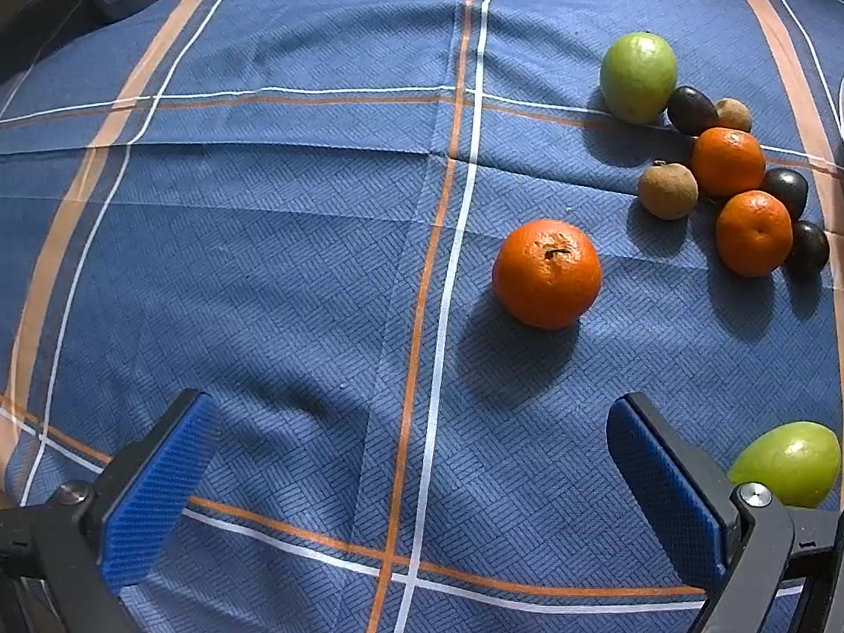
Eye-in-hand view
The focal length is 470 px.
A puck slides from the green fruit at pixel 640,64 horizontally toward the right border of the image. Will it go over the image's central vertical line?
No.
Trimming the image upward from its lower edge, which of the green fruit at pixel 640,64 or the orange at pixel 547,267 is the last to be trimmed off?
The green fruit.
